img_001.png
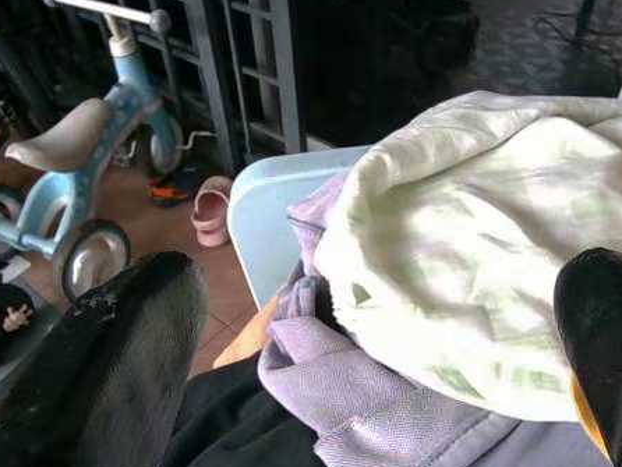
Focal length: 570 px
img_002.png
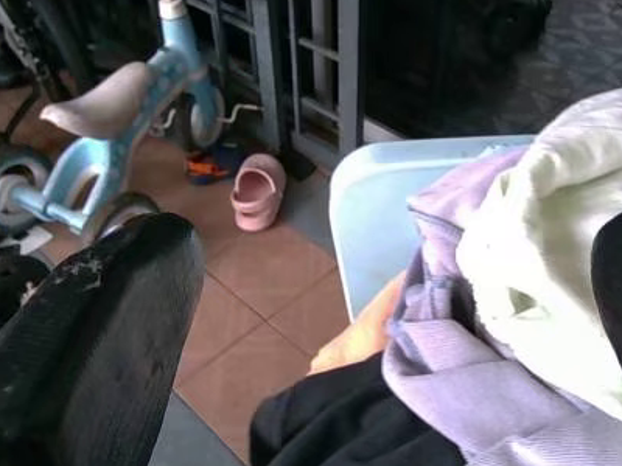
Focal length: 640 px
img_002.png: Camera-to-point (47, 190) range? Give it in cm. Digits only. 112.6
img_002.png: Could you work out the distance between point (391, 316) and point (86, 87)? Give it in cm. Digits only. 104.2
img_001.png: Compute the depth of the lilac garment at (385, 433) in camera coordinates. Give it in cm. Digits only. 20.8
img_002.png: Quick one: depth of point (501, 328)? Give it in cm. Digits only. 24.5
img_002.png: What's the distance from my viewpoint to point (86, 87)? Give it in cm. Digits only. 119.8
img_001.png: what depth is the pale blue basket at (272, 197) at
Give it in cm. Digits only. 37.6
